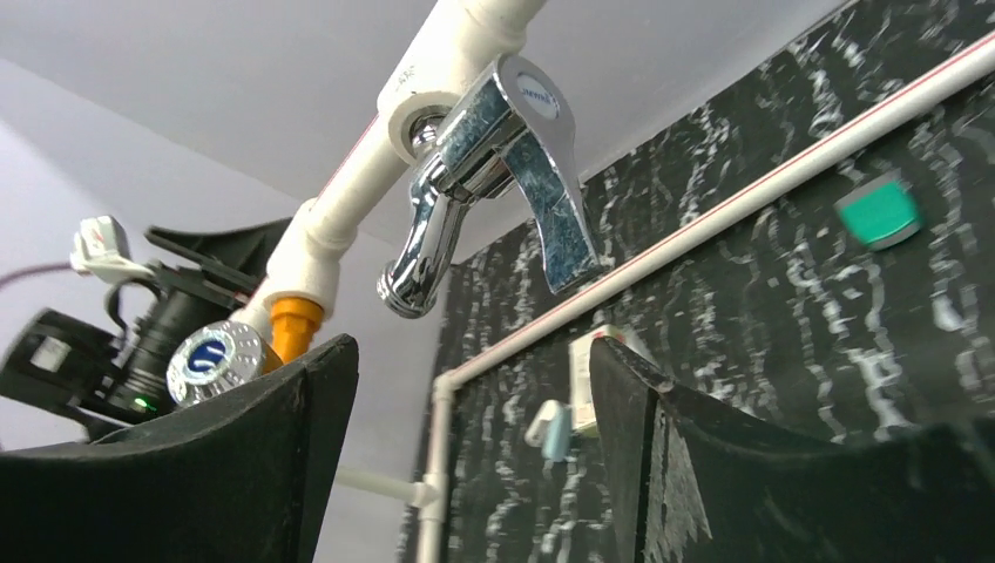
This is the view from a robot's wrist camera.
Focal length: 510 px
Query: In standard pixel coordinates, does the silvery chrome faucet have a smaller x-coordinate than the small green block at (879,214)?
Result: yes
Query: Judging by the camera image, is 'the gripper is not to the left of the small green block at (879,214)' true or false?
Result: false
Query: Sorting items by how far they are from the camera, closest first, does the silvery chrome faucet come after the small green block at (879,214)?
Result: no
